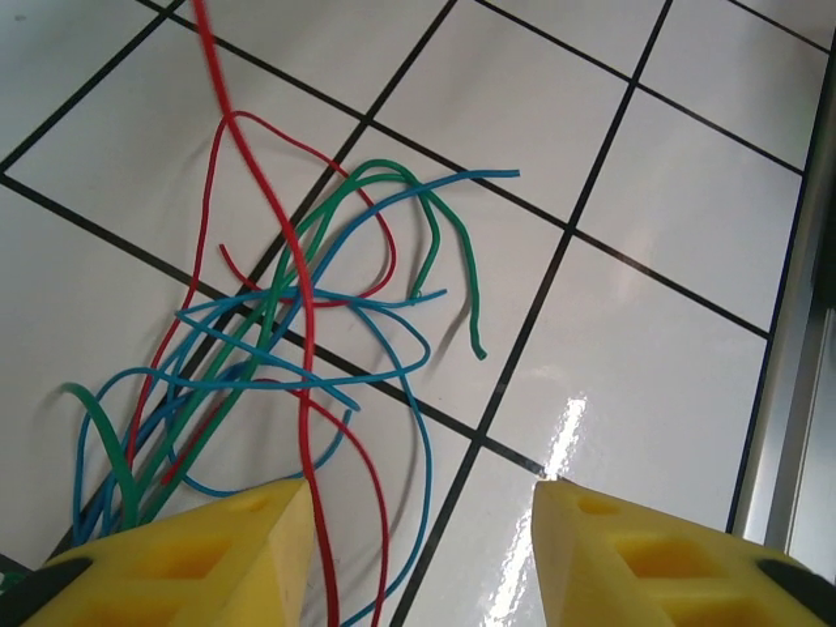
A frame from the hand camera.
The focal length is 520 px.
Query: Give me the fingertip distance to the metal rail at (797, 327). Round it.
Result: about 22 cm
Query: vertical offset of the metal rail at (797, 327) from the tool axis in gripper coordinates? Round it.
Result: 3 cm down
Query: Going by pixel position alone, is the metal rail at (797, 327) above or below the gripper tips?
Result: above
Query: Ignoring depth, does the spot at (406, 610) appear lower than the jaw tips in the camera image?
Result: yes
